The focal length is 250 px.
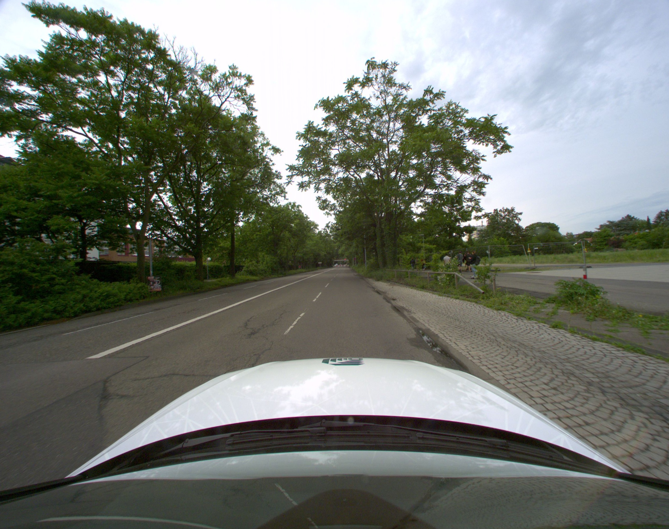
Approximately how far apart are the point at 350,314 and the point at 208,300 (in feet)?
26.4

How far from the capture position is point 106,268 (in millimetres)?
21897

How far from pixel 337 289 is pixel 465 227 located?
77.6 feet

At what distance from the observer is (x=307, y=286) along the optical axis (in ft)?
55.2

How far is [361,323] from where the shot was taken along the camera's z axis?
245 inches

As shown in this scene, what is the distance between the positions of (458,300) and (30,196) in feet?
75.5

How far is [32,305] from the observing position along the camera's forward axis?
8.65 m

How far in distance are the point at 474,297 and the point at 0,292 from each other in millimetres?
15449

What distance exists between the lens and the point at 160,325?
6694 mm

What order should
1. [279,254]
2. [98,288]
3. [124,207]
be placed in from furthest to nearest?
[279,254], [124,207], [98,288]

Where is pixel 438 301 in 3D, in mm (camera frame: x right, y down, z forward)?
(3384, 1305, 8519)

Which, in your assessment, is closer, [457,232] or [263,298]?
[263,298]

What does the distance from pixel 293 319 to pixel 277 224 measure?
115 ft

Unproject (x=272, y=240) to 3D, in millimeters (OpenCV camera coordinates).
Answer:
(-11291, -3827, 42645)

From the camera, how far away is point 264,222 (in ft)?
152

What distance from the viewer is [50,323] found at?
8.86 metres

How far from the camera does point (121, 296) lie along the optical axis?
38.2 ft

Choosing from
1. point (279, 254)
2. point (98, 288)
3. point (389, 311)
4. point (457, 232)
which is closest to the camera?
point (389, 311)

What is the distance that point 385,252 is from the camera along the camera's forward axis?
952 inches

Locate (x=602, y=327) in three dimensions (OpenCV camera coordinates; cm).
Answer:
(468, 113, 445)

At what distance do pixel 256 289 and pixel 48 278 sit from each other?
8.87 meters

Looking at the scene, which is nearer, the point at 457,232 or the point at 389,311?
the point at 389,311

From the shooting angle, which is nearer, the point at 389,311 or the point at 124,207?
the point at 389,311
